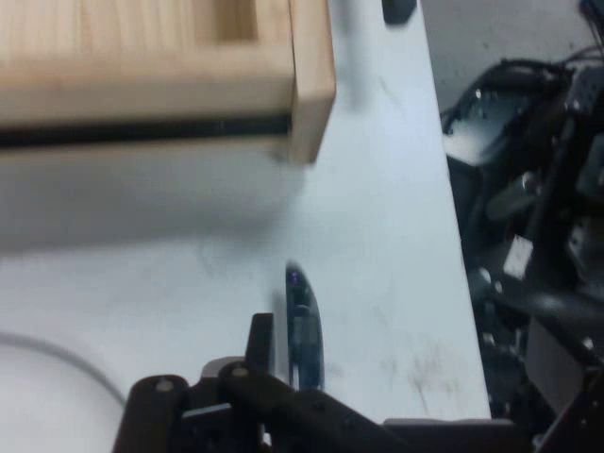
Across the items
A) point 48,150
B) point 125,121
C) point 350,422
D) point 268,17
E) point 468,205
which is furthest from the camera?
point 468,205

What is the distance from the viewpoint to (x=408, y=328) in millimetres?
319

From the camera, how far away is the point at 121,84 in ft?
0.759

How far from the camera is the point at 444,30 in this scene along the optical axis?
103.1 centimetres

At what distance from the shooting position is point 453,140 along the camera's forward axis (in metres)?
0.830

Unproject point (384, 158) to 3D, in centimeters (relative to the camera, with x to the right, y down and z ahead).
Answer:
(4.9, -4.1, 34.2)

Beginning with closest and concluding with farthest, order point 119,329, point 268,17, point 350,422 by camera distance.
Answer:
point 350,422
point 268,17
point 119,329

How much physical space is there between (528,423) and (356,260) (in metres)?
0.443

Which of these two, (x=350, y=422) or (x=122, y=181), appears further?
(x=122, y=181)

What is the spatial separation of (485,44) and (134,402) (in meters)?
1.050

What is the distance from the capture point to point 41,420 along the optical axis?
296 millimetres

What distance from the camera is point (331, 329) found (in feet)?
1.038

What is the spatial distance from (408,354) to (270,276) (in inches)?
3.44

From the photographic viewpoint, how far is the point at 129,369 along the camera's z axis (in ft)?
1.005

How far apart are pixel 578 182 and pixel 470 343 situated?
38.6 centimetres

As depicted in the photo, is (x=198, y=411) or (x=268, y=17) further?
(x=268, y=17)

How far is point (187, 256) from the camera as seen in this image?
0.321 meters

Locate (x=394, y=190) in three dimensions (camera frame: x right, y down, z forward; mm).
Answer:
(54, -21, 337)

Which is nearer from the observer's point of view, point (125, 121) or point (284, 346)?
point (125, 121)

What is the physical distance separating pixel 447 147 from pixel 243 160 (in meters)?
0.552

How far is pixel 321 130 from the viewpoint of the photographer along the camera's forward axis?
0.866 feet

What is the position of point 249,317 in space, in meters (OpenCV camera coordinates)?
(-0.029, 0.051, 0.316)

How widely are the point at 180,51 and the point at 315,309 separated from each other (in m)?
0.141
